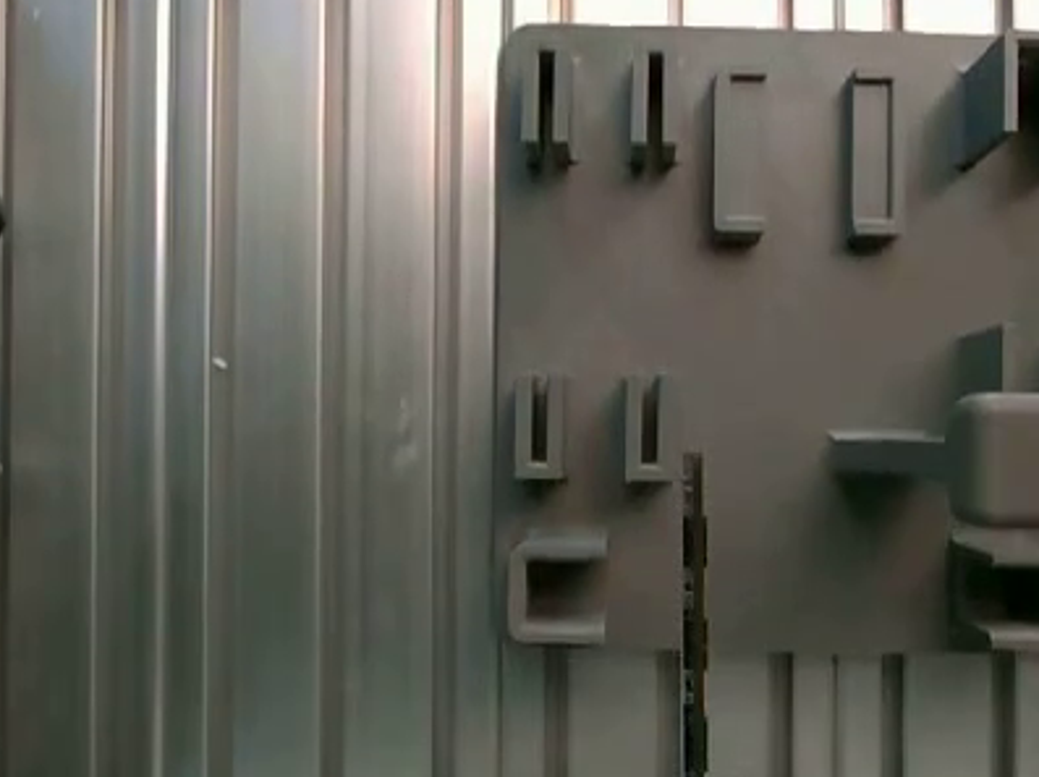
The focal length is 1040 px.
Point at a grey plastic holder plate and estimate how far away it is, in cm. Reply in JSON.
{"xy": [755, 234], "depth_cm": 34.7}
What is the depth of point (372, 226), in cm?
36.2
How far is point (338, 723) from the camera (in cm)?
36.2
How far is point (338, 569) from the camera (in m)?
0.362
